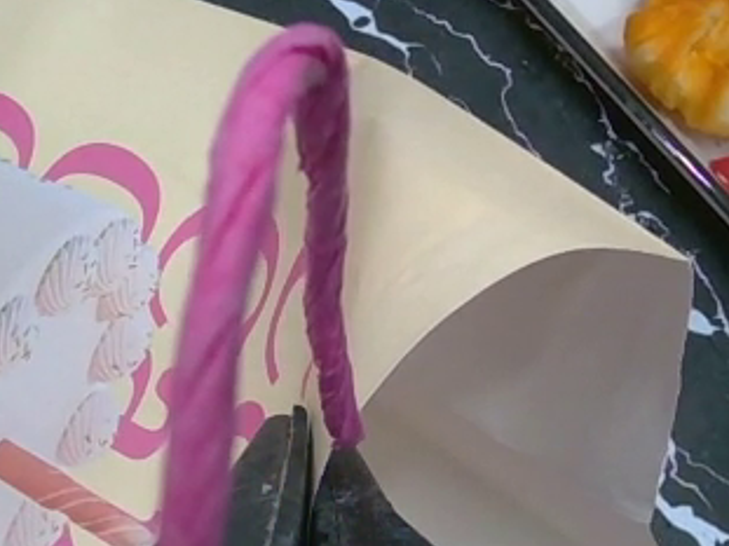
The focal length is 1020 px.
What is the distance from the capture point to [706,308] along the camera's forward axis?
38.2cm

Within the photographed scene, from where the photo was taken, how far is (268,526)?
0.315ft

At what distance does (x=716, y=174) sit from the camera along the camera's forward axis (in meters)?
0.393

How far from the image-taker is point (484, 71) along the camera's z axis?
1.319 feet

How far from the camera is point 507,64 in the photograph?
1.327 feet
